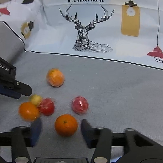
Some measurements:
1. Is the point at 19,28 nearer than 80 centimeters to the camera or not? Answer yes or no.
yes
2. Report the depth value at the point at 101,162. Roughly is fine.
Its depth is about 6 centimeters.
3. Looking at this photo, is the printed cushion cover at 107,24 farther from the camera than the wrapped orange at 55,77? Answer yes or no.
yes
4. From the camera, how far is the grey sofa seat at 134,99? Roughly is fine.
Roughly 26 centimeters.
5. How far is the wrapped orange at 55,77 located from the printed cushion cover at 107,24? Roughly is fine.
~27 centimeters
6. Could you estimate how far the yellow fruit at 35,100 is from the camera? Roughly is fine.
Estimated at 25 centimeters.
